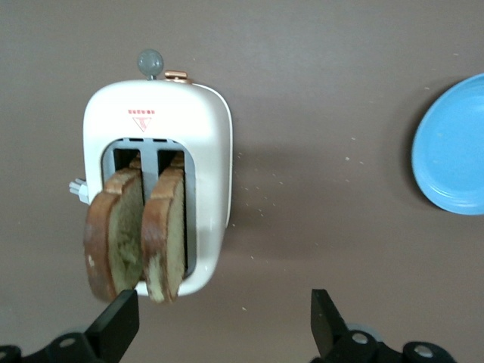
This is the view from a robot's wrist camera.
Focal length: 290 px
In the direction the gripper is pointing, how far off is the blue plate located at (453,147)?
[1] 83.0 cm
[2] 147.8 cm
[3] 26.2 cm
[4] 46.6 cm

3

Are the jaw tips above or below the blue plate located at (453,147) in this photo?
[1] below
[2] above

1

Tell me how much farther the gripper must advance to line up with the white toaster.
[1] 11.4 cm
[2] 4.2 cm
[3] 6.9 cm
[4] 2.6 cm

1

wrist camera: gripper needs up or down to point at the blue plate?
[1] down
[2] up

2

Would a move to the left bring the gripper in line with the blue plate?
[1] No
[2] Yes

1

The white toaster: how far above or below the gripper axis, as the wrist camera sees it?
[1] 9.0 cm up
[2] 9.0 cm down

1

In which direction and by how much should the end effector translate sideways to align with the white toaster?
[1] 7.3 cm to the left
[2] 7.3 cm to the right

1

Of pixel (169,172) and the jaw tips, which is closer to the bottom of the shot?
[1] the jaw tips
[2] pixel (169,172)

1

